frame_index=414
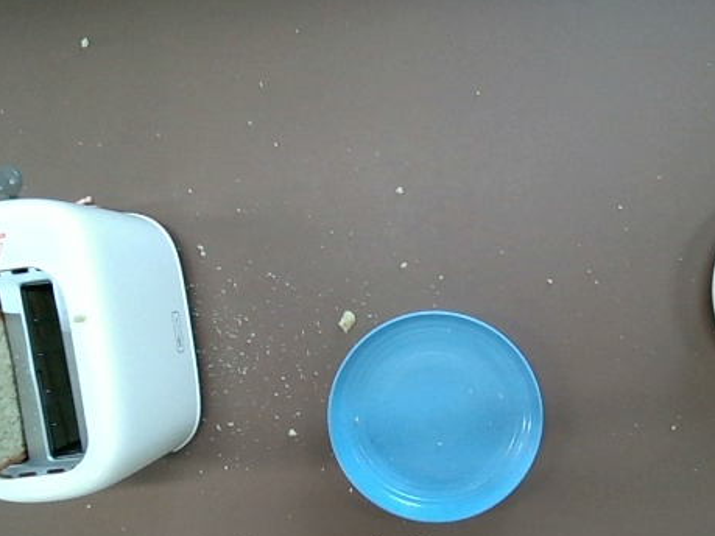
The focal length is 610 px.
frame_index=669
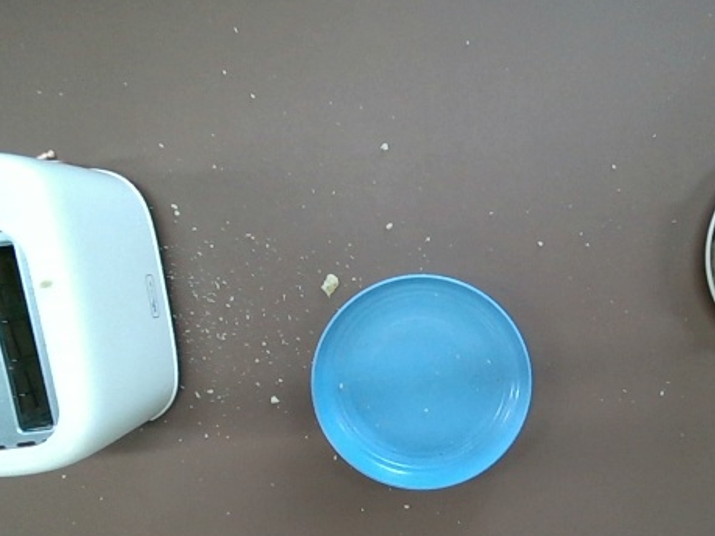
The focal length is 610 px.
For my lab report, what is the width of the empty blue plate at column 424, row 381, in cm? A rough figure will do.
20
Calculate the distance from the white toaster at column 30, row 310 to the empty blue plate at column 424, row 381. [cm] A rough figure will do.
32
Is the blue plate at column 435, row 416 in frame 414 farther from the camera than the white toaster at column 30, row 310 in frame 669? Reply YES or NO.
YES.
